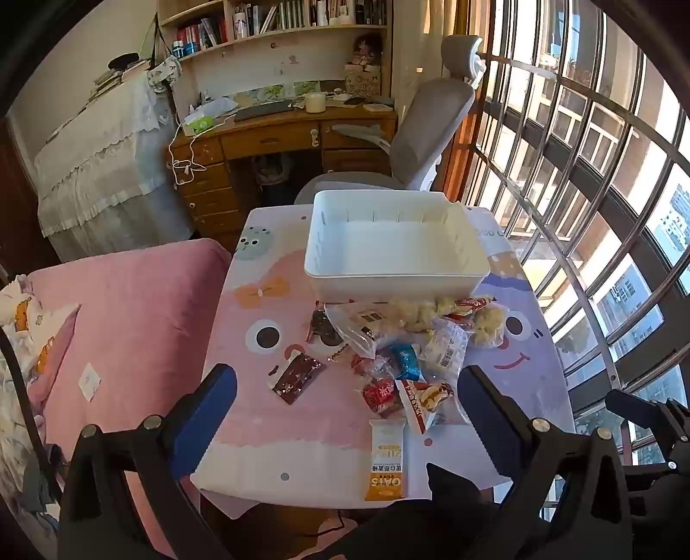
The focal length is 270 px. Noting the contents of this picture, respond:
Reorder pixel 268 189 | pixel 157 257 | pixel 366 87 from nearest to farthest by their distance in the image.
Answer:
pixel 157 257 → pixel 366 87 → pixel 268 189

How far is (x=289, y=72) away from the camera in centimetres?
115.3

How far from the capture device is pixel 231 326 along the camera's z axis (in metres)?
0.455

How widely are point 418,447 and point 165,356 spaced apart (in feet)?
2.003

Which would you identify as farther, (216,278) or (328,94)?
(328,94)

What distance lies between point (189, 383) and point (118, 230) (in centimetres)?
133.9

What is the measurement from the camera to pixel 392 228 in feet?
1.940

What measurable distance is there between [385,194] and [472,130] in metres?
0.589

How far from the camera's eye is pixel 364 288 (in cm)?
43.1

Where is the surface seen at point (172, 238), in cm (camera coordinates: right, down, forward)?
(-104.4, -33.1, 136.0)

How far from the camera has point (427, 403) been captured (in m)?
0.306

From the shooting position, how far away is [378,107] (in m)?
1.037

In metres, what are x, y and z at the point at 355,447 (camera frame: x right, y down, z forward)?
(0.017, 0.220, 0.329)

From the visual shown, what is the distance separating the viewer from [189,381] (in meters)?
0.601

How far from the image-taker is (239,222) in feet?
4.733

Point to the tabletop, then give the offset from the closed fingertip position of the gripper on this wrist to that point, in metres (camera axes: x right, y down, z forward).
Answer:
(242, 431), offset (-0.153, 0.177, 0.212)

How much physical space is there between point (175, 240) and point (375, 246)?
1400 millimetres

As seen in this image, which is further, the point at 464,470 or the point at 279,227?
the point at 279,227
